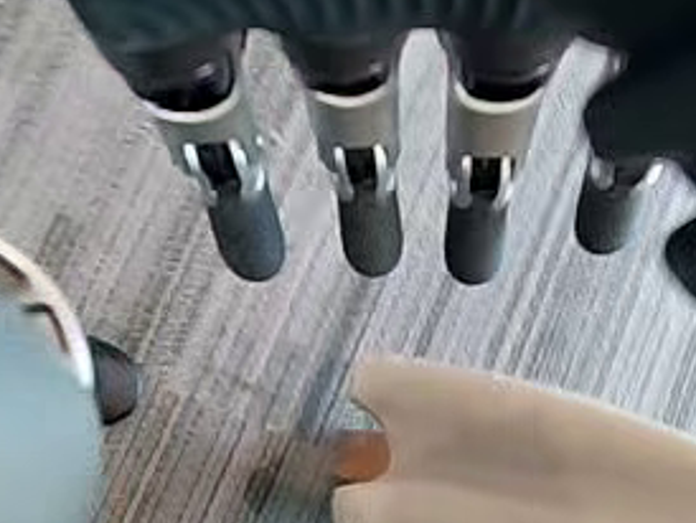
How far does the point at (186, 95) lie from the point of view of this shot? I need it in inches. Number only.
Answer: 4.8
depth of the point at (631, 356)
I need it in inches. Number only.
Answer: 29.0
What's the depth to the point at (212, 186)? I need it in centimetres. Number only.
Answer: 14.7
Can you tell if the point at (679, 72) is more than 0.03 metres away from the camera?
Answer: Yes
